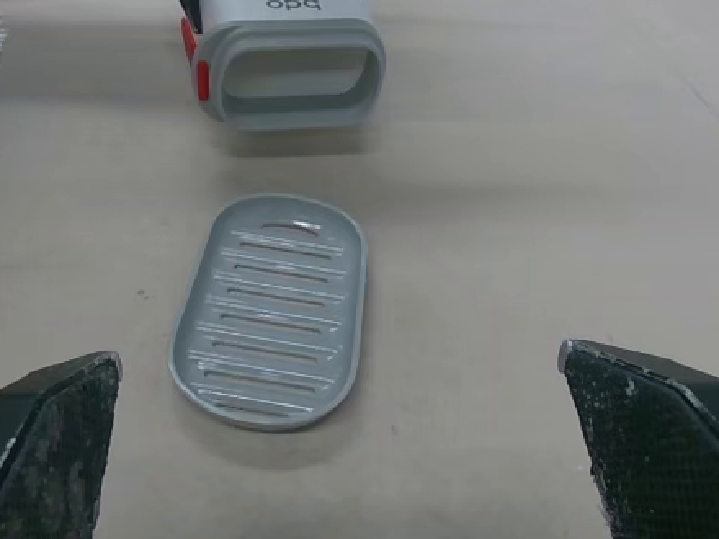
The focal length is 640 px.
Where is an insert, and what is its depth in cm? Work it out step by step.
Pixel: (272, 312)
Opposite edges: (194, 285), (359, 341)
Apparent size = sqrt((359 - 194)^2 + (341 - 285)^2) = 174 px
Real size: about 5.6 cm
Depth = focal length * real size / apparent size = 640 * 5.6 / 174 = 20.6 cm
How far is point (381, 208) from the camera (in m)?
0.250
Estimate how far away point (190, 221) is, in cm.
23.3
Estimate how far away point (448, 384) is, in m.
0.196
